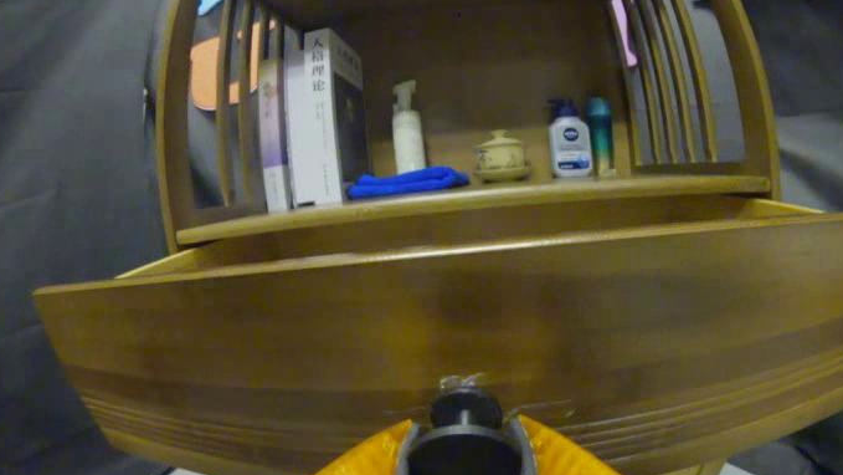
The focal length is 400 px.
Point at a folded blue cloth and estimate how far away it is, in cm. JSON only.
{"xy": [407, 182], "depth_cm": 47.5}
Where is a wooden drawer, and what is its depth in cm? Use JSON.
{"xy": [474, 321], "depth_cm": 11.8}
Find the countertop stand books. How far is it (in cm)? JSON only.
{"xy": [319, 122], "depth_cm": 43.4}
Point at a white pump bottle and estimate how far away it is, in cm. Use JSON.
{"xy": [407, 128], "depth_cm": 54.8}
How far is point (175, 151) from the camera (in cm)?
27.9
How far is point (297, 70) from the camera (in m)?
0.415
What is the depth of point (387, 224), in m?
0.296
